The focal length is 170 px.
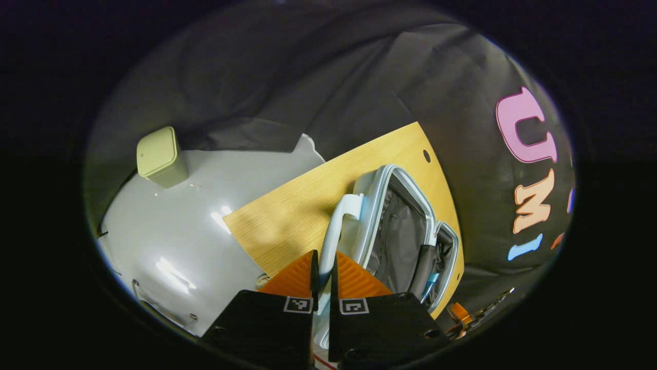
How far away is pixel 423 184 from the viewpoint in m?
0.429

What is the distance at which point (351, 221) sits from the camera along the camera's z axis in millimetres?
171

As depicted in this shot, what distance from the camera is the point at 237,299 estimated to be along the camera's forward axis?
0.055m

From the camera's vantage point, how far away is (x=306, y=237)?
0.188 m

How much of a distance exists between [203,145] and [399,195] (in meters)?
0.798

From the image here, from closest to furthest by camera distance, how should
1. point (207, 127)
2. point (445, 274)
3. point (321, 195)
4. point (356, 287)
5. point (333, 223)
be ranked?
point (356, 287), point (333, 223), point (321, 195), point (445, 274), point (207, 127)

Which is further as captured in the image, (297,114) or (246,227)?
(297,114)

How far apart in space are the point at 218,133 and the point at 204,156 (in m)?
0.180

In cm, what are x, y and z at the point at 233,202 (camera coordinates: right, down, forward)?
(-45.1, 7.6, 68.2)

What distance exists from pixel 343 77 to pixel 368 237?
2.307ft

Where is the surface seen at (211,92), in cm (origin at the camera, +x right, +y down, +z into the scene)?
(-32.8, -30.1, 29.2)

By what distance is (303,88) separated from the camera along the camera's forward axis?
1.788 ft

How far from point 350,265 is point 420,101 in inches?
27.78

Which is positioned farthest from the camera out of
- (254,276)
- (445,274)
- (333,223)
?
(254,276)

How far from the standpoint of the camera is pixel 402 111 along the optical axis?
0.592m

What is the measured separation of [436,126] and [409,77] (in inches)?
10.02

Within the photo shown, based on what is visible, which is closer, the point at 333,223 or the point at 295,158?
the point at 333,223

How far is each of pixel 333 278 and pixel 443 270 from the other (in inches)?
18.24

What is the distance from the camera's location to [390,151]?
0.352 metres

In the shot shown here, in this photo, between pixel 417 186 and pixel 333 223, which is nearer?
pixel 333 223

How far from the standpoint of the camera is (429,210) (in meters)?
0.276

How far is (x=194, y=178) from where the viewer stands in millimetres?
581

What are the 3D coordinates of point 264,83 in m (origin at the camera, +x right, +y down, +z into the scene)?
(-0.211, -0.388, 0.404)
